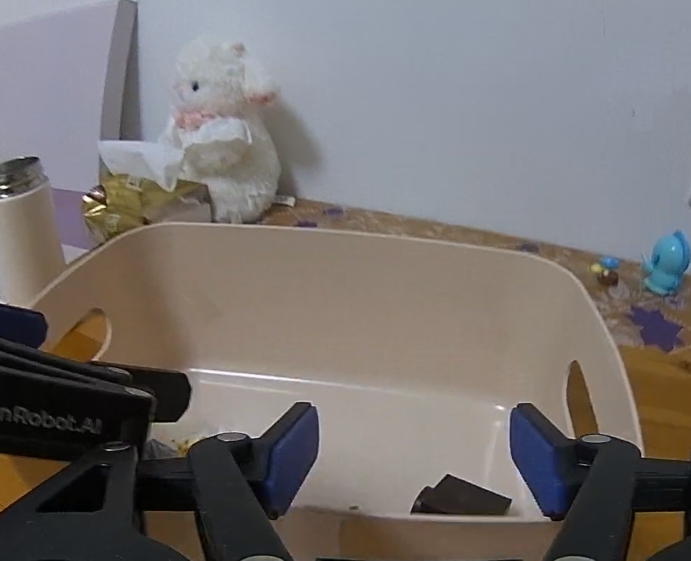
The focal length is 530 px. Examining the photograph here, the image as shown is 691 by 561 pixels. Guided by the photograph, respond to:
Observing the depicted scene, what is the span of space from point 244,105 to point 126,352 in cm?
36.4

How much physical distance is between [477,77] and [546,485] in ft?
1.817

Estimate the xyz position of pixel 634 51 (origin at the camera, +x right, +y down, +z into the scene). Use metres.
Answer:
(0.305, -0.255, 0.479)

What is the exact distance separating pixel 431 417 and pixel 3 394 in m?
0.292

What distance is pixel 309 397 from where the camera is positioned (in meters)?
0.371

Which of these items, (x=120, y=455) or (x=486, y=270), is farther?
(x=486, y=270)

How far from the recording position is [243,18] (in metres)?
0.641

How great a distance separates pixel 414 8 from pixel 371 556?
1.867 feet

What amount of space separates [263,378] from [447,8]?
17.51 inches

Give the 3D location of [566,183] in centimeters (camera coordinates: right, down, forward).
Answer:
(25.6, -11.6, 57.8)

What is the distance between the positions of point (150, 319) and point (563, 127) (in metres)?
0.472

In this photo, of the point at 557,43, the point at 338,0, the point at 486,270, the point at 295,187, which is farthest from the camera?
the point at 295,187

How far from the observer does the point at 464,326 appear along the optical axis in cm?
34.1

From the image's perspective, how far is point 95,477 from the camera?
0.275 ft

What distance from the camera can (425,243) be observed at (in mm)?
327

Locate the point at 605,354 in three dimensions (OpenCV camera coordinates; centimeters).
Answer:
(12.3, 3.6, 23.2)

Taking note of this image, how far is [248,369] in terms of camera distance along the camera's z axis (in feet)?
1.278

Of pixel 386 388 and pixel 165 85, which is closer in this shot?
pixel 386 388

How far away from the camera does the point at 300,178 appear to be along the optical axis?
2.348ft

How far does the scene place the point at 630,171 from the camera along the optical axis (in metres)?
0.539

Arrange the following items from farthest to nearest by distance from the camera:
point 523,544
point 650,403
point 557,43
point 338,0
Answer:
point 338,0, point 557,43, point 650,403, point 523,544

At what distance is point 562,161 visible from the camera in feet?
1.865

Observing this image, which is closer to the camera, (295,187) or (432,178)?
(432,178)
